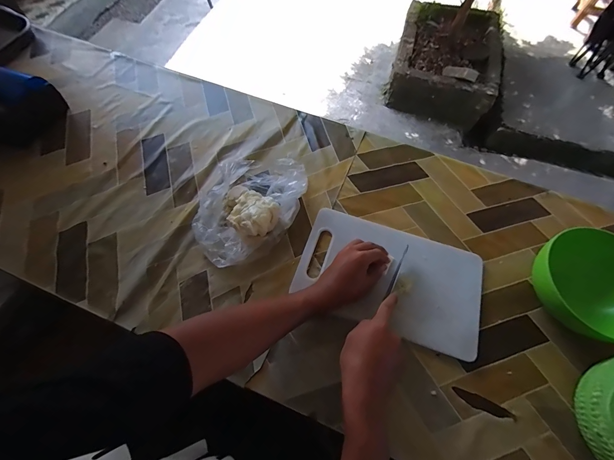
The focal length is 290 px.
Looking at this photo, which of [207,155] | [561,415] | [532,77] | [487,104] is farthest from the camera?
[532,77]

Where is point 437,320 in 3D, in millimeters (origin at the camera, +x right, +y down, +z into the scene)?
(228, 158, 498)

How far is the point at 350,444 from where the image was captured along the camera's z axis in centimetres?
34.4

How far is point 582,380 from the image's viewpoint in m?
0.432

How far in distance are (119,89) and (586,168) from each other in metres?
2.649

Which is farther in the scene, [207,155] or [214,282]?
[207,155]

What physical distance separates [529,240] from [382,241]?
0.309 metres

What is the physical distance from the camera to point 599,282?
48.0cm

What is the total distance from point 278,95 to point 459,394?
224.7 cm

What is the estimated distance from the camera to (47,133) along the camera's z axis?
66.5cm

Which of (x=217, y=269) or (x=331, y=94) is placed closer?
(x=217, y=269)

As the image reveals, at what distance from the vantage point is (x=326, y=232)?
572 millimetres

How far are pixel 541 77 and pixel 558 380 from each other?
8.274 ft

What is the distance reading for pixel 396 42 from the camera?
239.1cm

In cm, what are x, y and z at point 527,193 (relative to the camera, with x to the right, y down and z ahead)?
(48.4, -8.1, 62.7)

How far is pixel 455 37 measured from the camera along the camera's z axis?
208.7 centimetres

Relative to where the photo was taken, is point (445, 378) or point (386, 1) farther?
point (386, 1)

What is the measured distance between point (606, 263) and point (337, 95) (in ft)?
6.574

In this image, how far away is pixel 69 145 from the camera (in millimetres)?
642

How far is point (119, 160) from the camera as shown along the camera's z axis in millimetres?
630

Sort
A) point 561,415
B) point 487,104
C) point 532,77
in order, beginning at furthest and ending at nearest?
point 532,77 → point 487,104 → point 561,415

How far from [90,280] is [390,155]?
2.135 ft

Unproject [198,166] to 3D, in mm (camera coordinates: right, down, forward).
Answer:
(-241, -140, 632)
